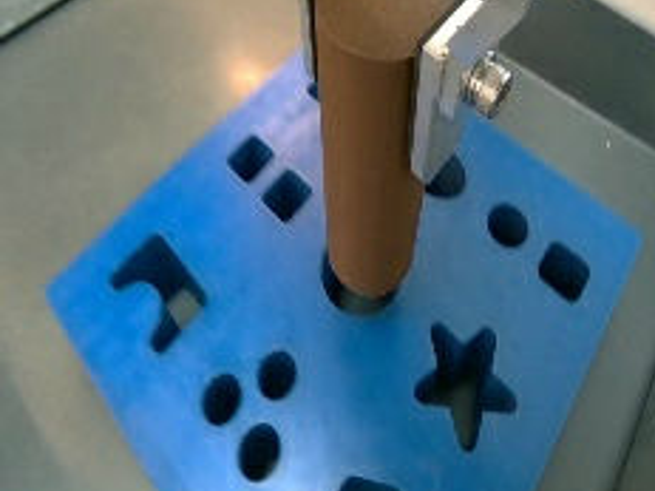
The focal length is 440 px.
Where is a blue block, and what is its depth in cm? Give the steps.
Position in the image: (262, 421)
Edges: (105, 234), (556, 433)
Size in the image = √((556 - 105)² + (433 - 234)²) = 493 px
True size ≈ 24.2 cm
Depth = focal length × true size / size in the image = 440 × 24.2 / 493 = 21.6 cm
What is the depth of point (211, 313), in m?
0.22
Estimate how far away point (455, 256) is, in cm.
23.4
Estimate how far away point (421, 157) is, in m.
0.13
